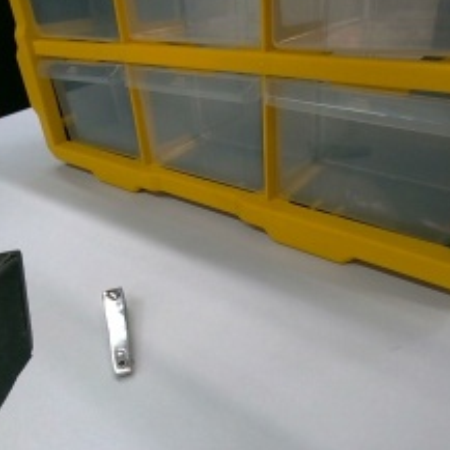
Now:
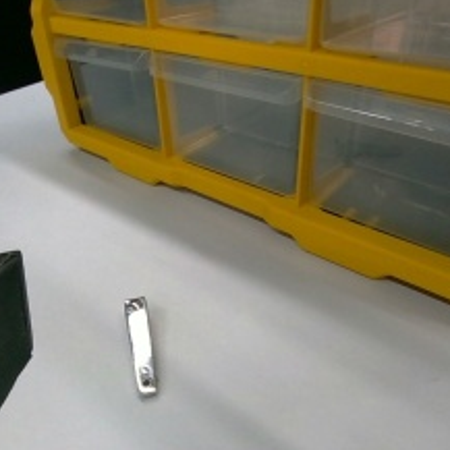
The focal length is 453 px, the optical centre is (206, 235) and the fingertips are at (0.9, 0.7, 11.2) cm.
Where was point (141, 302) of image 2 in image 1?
[118, 292]
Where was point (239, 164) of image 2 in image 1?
[215, 167]
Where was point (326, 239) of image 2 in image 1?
[295, 229]
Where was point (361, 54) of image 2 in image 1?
[312, 52]
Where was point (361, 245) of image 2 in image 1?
[328, 232]
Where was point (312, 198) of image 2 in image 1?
[279, 191]
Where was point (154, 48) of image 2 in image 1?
[127, 61]
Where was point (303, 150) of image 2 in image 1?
[267, 145]
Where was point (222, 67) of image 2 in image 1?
[189, 73]
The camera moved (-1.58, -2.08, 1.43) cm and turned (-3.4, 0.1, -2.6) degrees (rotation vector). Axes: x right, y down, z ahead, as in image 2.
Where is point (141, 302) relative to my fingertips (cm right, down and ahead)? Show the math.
Same point in image 1: (118, 292)
Lens distortion: small
Without the rotation = (118, 292) rotated by (3.4, -0.1, 2.6) degrees = (116, 261)
Parallax in y = 261 - 302 = -41 px
Pixels from centre = 261 - 235 = 26 px
Depth = (focal length × move down - pixels from centre × move ahead) / parallax = (453 × (-2.08) - 26 × 1.43) / (-41) = (-942.24 - 37.18) / (-41) = -979.42 / (-41) = 23.9 cm
Right of the camera = (x - centre x) × depth / focal length = (141 - 206) × 23.9 / 453 = -3.4 cm
Down from the camera = (y - centre y) × depth / focal length = (302 - 235) × 23.9 / 453 = 3.5 cm
Offset = (right, down, depth) - fingertips = (-3.4, 3.5, 23.9) - (0.9, 0.7, 11.2) = (-4.3, 2.8, 12.7) cm
Between the fingers? no
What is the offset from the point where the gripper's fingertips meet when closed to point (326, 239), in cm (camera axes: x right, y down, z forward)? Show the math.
Same point in image 1: (295, 229)
Lens distortion: small
Without the rotation = (295, 229) rotated by (3.4, -0.1, 2.6) degrees = (295, 206)
Parallax in y = 206 - 239 = -33 px
Pixels from centre = 206 - 235 = -29 px
Depth = (focal length × move down - pixels from centre × move ahead) / parallax = (453 × (-2.08) - (-29) × 1.43) / (-33) = (-942.24 - (-41.47)) / (-33) = -900.77 / (-33) = 27.3 cm
Right of the camera = (x - centre x) × depth / focal length = (326 - 206) × 27.3 / 453 = 7.2 cm
Down from the camera = (y - centre y) × depth / focal length = (239 - 235) × 27.3 / 453 = 0.2 cm
Offset = (right, down, depth) - fingertips = (7.2, 0.2, 27.3) - (0.9, 0.7, 11.2) = (6.3, -0.5, 16.1) cm
Between the fingers? no
